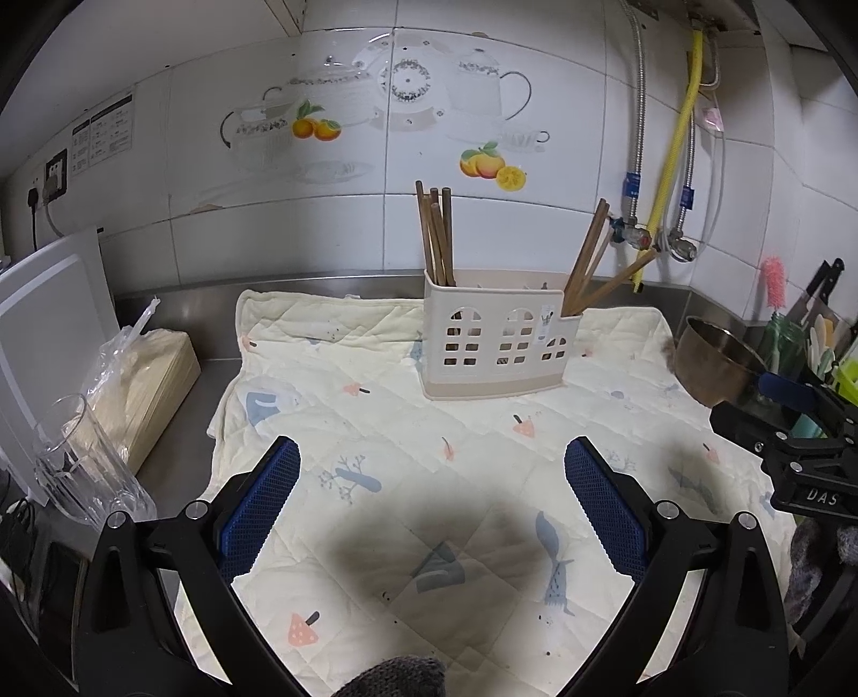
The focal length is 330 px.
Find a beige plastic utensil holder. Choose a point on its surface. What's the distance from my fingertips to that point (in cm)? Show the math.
Where the fingertips would meet: at (431, 432), depth ≈ 13.1 cm
Beige plastic utensil holder: at (496, 335), depth ≈ 35.7 cm
Ahead = object depth − fingertip depth = 35.7 − 13.1 = 22.6 cm
Right of the fingertips ≈ 7.0 cm
Down from the fingertips ≈ -4.7 cm
Total distance = √(ahead² + right² + down²) = √(22.6² + 7.0² + (-4.7)²) = 24.1 cm
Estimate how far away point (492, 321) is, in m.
0.346
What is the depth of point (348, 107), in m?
0.331
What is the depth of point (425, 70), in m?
0.319
